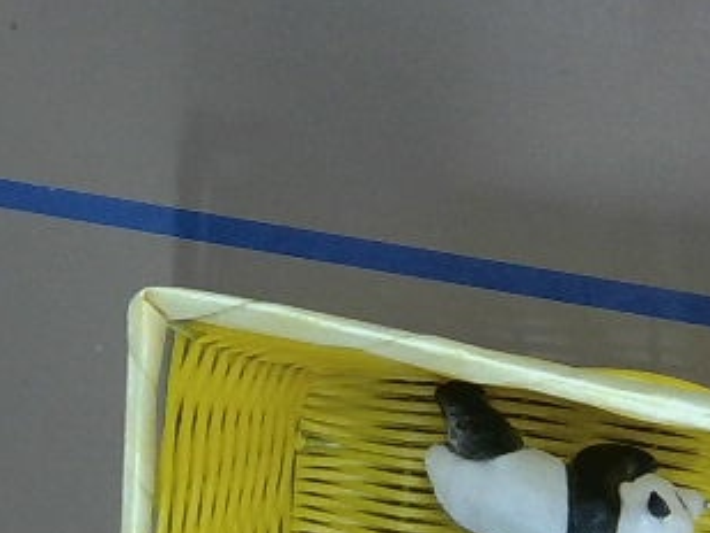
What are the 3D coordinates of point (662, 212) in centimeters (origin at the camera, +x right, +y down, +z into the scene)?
(9.7, -1.7, 33.3)

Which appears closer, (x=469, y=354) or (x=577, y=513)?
(x=469, y=354)

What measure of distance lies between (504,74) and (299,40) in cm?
6.6

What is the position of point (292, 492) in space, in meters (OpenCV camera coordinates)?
(-0.021, 0.079, 0.368)

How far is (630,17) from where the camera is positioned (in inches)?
12.65

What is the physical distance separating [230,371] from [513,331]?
0.09 meters

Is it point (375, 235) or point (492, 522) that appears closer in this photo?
point (492, 522)

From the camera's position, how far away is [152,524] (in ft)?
1.03

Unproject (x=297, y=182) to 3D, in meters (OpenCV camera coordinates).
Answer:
(-0.019, -0.028, 0.349)

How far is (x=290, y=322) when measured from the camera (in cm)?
29.2

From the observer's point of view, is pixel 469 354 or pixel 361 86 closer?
pixel 469 354

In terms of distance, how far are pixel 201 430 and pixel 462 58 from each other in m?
0.14

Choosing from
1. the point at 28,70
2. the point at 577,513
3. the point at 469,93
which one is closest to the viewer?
the point at 577,513

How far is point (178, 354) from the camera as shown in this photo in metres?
0.31

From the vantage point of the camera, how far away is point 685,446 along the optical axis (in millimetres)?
342

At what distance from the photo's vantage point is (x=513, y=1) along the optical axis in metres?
0.33

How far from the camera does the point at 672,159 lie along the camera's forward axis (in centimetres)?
32.8

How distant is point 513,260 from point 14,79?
0.18 metres

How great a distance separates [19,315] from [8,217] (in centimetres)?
3.5

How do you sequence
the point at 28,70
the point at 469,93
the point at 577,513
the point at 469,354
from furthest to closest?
the point at 28,70
the point at 469,93
the point at 577,513
the point at 469,354

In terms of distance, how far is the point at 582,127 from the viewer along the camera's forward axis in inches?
13.02

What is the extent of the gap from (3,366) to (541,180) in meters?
0.20

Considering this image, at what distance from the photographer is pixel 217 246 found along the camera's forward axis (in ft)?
1.18
